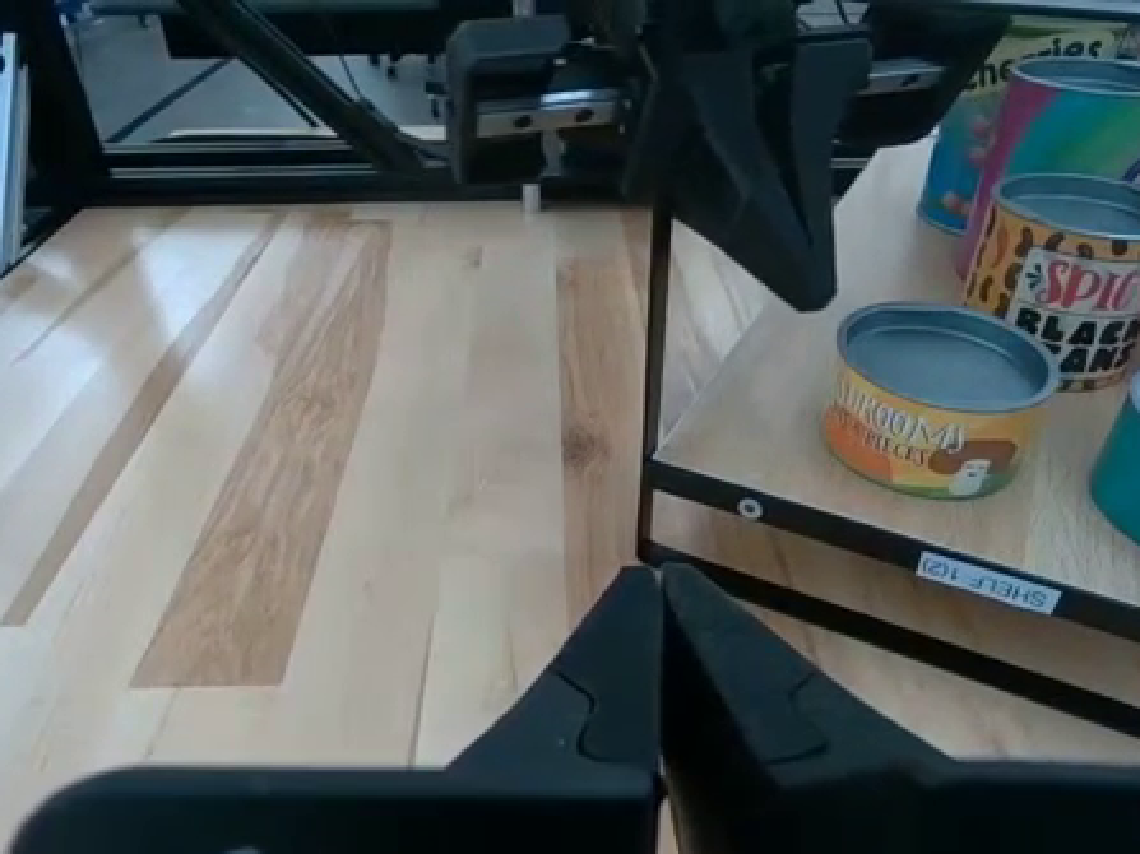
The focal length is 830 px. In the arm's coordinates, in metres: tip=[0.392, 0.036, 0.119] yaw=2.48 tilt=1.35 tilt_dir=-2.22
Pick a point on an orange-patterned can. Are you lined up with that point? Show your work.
Orange-patterned can: pixel (1085, 238)
Where the gripper would land, going straight down: below the image
Offset right in the image ≈ 0.161 m
Offset up in the image ≈ 0.190 m
Image right, in the arm's axes = (cos(yaw), sin(yaw)) = (cos(2.48), sin(2.48)) = (-0.789, 0.614)
Image up, in the arm's axes = (-sin(yaw), cos(yaw)) = (-0.614, -0.789)
Move = offset right × image right + offset up × image up = 0.161 × (-0.789, 0.614) + 0.190 × (-0.614, -0.789) = (-0.244, -0.051) m
Goal = tip + move = (0.392, 0.036) + (-0.244, -0.051) = (0.148, -0.015) m
Distance to move = √((-0.244)² + (-0.051)²) = 0.249 m
Lined up (within 0.02 m)? 0.249 ≥ 0.02, so no
